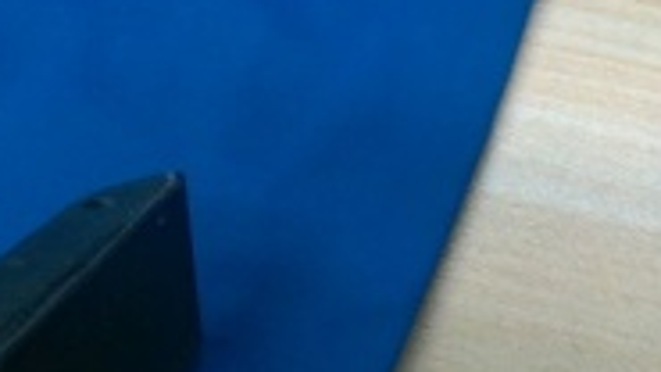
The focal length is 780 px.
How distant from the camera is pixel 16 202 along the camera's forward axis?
12.2cm

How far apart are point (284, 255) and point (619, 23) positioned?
63mm

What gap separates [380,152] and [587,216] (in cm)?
3.1

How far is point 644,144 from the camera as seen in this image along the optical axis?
4.20 inches

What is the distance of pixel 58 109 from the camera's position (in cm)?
12.8

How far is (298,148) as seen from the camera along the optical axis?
0.12 meters

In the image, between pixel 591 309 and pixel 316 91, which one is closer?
pixel 591 309

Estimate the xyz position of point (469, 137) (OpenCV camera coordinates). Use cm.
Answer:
(2.0, -0.7, 11.2)

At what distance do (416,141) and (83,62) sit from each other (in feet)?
0.18

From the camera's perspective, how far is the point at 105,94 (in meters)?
0.13

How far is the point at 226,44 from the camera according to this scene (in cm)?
12.8

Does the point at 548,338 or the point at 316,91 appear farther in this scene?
the point at 316,91

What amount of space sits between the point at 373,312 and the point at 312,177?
22 millimetres

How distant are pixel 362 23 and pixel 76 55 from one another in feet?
0.15

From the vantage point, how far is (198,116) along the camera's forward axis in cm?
12.3

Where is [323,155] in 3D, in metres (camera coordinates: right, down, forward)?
(-0.001, -0.004, 0.115)

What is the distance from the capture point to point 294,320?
0.10 m

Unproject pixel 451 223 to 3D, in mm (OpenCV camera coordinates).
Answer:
(17, 5, 107)

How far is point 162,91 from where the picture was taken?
0.13 meters
